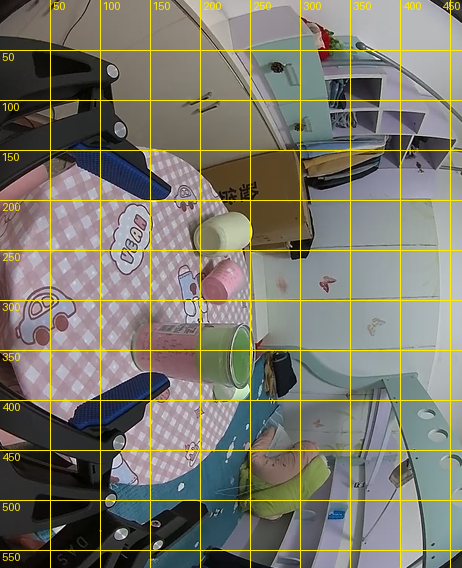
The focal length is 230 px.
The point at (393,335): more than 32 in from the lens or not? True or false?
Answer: true
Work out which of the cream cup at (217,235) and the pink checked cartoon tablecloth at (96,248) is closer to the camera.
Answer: the pink checked cartoon tablecloth
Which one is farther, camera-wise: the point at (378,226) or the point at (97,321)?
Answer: the point at (378,226)
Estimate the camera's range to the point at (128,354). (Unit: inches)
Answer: 10.0 in
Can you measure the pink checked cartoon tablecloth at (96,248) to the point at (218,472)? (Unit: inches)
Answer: 48.4 in
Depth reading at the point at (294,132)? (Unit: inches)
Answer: 41.0 in
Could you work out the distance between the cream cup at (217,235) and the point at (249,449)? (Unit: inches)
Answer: 59.3 in
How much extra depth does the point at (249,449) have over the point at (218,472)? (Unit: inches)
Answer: 14.4 in
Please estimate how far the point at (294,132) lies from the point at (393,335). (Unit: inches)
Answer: 61.7 in
